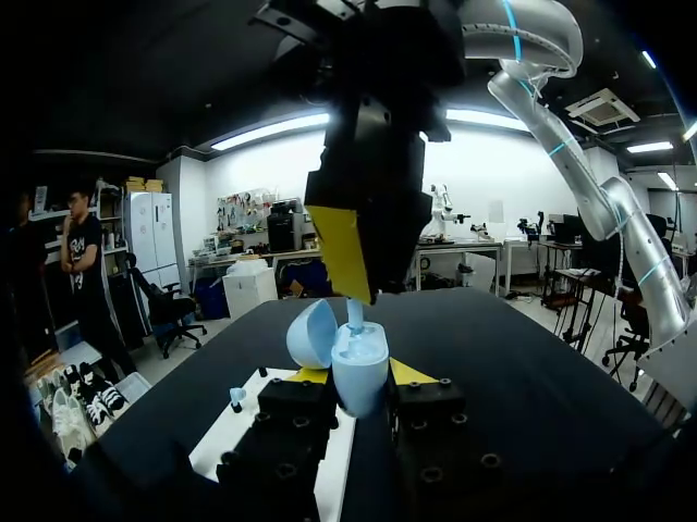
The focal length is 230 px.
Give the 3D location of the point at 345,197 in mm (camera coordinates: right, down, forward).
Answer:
(-6, -23, 65)

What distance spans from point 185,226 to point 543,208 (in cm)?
553.1

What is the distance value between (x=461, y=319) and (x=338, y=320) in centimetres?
26.8

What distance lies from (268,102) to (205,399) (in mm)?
3540

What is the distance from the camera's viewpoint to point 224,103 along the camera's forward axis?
90.17 inches

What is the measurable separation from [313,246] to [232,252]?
135.4cm

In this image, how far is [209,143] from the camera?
8.513 feet

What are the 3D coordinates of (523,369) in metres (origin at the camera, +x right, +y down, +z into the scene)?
(0.225, 0.136, 0.248)

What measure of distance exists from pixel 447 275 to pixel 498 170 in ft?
5.779

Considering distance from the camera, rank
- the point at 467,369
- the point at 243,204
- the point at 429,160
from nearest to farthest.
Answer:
the point at 467,369 < the point at 429,160 < the point at 243,204

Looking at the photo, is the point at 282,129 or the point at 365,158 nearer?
the point at 365,158

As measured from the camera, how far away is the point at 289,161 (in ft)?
9.699

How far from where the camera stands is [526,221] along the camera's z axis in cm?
235.0

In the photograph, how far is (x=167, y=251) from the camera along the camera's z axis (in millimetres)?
2390

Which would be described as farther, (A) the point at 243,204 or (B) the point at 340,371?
(A) the point at 243,204

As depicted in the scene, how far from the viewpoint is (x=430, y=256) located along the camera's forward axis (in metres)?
2.924

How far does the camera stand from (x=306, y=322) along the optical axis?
0.307ft

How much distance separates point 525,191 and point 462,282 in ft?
5.811

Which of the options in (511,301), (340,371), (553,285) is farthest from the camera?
(511,301)

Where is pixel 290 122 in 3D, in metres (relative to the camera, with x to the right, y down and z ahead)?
(-0.946, -1.938, 2.363)

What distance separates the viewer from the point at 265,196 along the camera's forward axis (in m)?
3.014

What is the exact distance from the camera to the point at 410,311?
0.523 metres

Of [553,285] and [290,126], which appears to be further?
[290,126]
